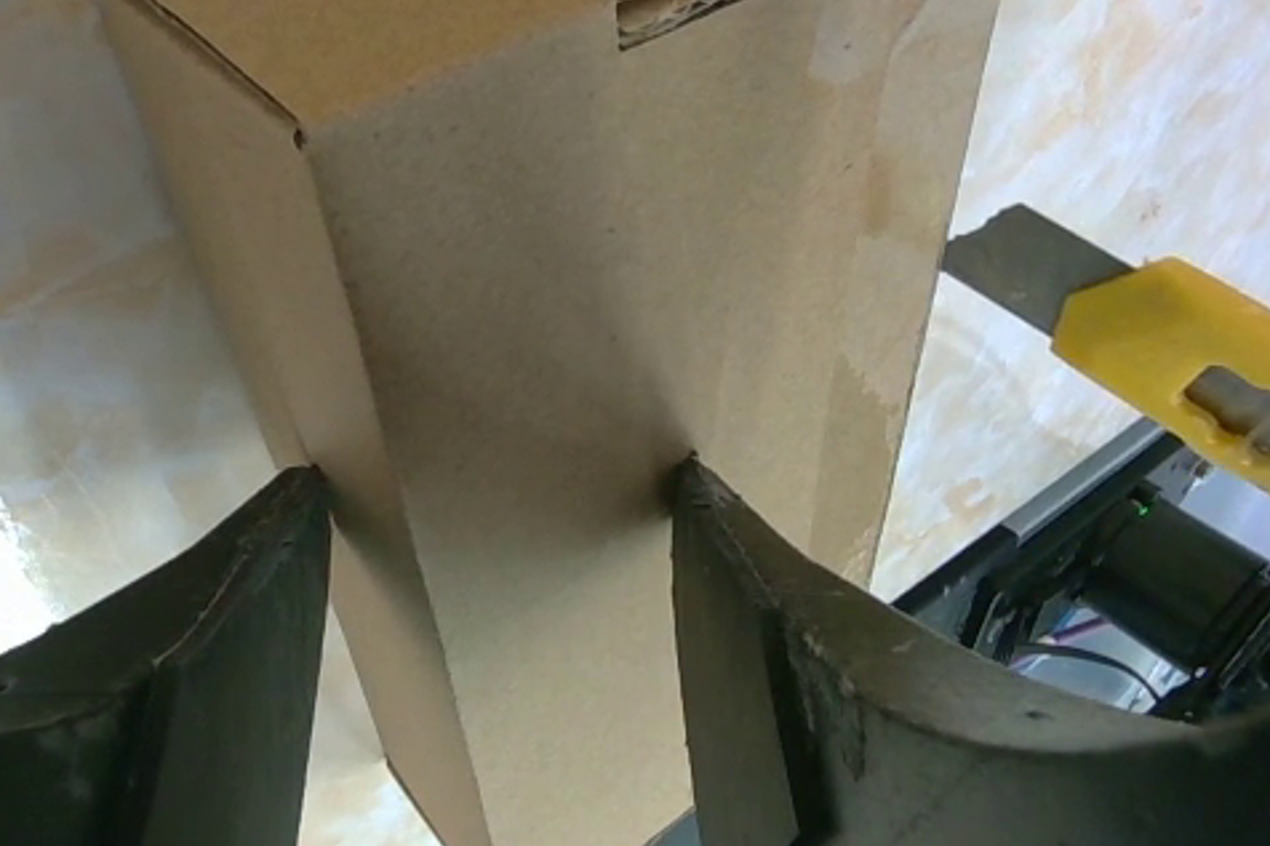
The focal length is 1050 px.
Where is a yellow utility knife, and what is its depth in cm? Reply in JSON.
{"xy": [1204, 358], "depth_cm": 13.4}
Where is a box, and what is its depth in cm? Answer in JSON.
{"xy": [558, 110], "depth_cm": 9.2}
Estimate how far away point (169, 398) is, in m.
0.148
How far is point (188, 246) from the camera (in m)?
0.137
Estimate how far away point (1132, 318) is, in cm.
13.8
